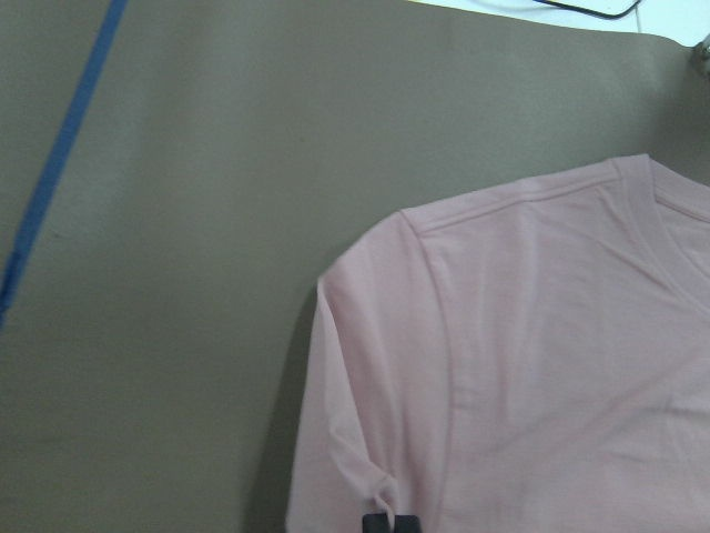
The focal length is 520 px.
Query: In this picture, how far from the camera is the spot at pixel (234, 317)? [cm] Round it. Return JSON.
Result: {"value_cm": 24}
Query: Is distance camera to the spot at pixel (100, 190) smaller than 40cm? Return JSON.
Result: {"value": true}
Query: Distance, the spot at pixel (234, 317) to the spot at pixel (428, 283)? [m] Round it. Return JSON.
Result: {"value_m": 0.10}
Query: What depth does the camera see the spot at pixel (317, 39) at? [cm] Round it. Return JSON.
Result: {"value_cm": 31}
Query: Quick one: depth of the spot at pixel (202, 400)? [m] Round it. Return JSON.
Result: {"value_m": 0.23}
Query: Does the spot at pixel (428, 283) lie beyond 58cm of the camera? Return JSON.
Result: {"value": false}
